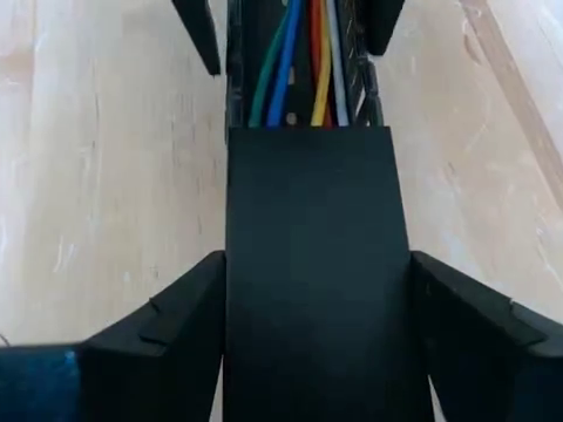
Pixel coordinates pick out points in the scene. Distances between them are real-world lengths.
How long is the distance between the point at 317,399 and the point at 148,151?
13.7cm

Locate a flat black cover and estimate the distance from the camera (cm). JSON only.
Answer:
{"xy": [313, 258], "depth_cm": 9.8}

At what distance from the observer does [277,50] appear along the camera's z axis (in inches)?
5.14

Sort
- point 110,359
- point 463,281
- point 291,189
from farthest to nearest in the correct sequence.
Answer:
point 291,189 > point 463,281 > point 110,359

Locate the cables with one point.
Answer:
(323, 70)

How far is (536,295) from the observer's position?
15.6 centimetres

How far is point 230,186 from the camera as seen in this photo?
0.106 m

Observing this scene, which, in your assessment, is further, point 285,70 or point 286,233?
point 285,70

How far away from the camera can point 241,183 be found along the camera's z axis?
0.106m

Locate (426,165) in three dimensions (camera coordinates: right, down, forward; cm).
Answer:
(6.7, -2.1, 17.6)

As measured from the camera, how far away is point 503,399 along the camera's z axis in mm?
65

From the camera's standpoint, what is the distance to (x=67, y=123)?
182 mm

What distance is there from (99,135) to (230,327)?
0.440 feet

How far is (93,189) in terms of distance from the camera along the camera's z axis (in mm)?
172

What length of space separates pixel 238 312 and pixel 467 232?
0.119 m

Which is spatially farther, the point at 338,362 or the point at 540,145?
the point at 540,145

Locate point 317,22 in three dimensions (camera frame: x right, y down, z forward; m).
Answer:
(0.013, -0.066, 0.133)

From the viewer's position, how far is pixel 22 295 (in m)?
0.155
